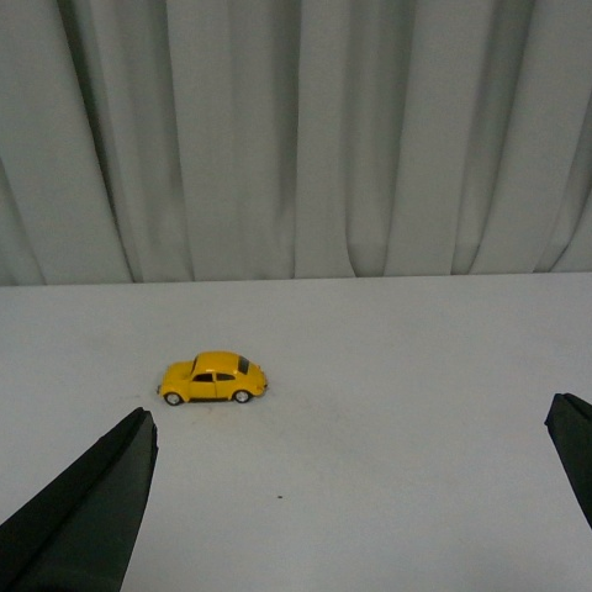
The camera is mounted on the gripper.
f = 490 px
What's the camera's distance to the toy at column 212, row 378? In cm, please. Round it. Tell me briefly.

Around 45 cm.

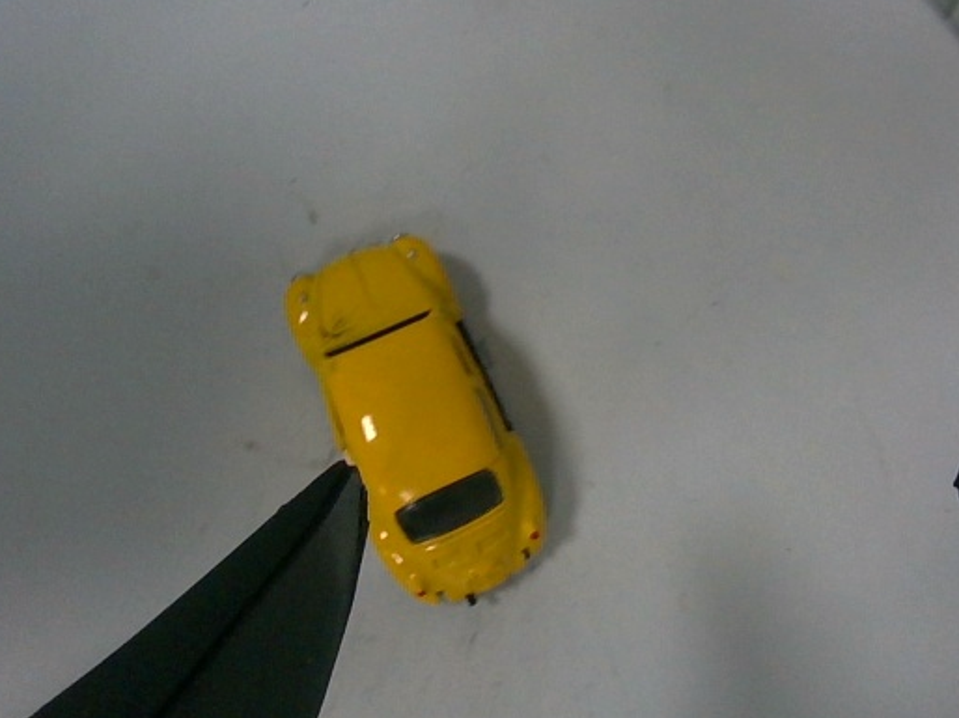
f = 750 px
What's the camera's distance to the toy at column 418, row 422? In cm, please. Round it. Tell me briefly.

Around 18 cm.

